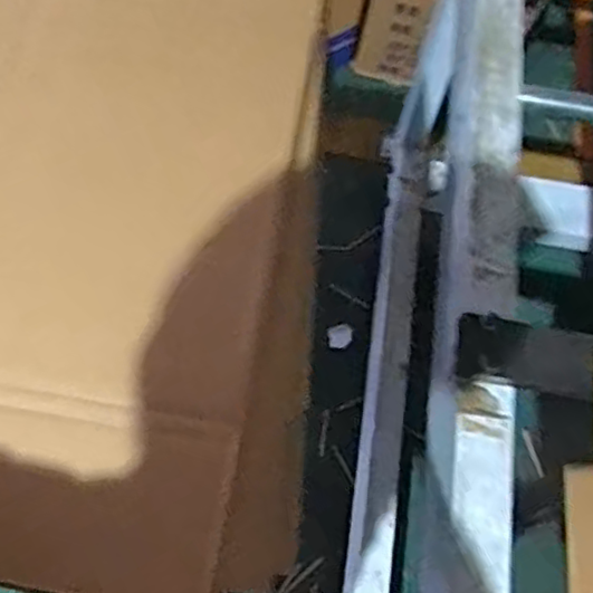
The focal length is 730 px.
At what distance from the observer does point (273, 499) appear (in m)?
0.390

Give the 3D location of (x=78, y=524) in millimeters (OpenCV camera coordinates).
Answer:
(-118, 123, 381)

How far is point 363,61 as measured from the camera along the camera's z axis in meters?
1.804

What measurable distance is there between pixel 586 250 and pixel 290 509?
1240 mm

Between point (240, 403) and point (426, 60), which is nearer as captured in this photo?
point (240, 403)

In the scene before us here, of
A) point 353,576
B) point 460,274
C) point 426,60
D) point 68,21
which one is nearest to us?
point 68,21

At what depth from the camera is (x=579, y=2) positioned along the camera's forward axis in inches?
78.39

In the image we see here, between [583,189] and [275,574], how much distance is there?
50.84 inches

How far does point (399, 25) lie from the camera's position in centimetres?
171.1

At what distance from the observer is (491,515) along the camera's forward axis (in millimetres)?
637

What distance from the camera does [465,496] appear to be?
646mm

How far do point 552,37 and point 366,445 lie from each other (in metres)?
1.269

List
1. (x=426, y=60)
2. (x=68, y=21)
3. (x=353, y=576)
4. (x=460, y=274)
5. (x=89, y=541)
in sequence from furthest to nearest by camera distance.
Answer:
(x=426, y=60)
(x=353, y=576)
(x=460, y=274)
(x=68, y=21)
(x=89, y=541)

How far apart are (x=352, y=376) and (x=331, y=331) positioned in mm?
112

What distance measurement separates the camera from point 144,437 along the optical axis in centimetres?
39.6

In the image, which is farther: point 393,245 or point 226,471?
point 393,245

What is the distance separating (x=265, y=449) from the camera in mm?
397

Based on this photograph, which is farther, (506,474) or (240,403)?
(506,474)

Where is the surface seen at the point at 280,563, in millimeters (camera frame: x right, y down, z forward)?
(-8, 142, 381)

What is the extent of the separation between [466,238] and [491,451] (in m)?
0.235

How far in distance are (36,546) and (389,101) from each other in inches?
65.71

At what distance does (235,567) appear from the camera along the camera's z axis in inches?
14.81

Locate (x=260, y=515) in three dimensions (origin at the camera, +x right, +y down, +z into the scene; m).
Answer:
(-0.019, 0.118, 0.386)
